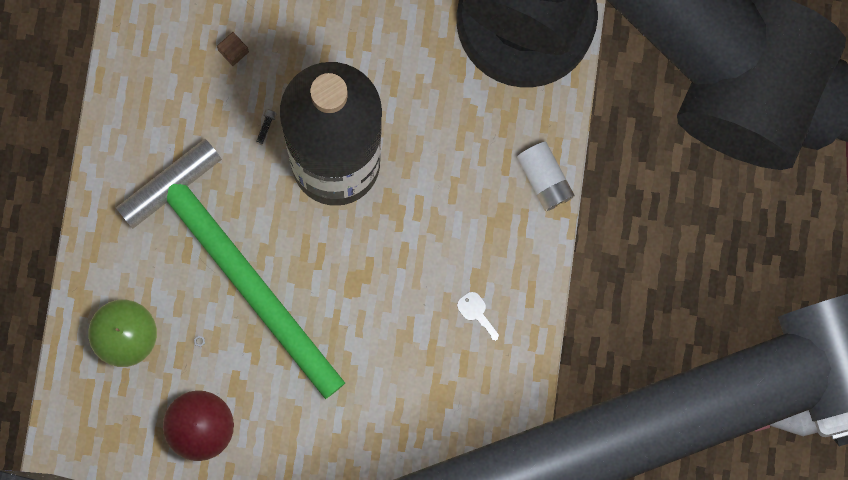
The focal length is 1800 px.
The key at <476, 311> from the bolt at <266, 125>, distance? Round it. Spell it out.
Twenty-eight centimetres.
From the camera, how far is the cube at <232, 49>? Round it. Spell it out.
One hundred seventy-seven centimetres.
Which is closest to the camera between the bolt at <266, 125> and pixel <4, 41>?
The bolt at <266, 125>.
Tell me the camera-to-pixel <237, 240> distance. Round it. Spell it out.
One hundred seventy-seven centimetres.
